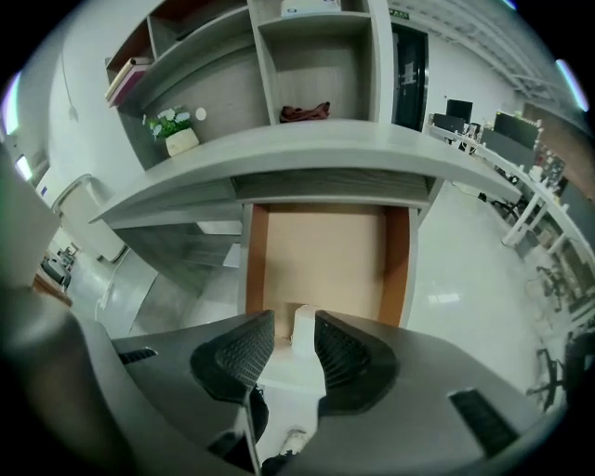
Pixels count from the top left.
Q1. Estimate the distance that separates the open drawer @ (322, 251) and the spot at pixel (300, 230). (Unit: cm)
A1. 3.9 centimeters.

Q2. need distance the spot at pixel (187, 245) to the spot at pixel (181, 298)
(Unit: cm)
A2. 31.0 centimeters.

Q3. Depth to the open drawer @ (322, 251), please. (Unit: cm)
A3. 17.5 centimeters.

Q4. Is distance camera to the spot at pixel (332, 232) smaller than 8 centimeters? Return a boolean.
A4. False

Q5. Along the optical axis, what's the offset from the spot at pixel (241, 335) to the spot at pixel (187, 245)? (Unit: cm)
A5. 56.6 centimeters.

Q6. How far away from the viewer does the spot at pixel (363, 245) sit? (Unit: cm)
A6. 16.5 centimeters.

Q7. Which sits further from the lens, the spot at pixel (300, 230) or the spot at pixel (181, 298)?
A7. The spot at pixel (181, 298).

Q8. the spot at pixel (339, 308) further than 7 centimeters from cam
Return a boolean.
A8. True

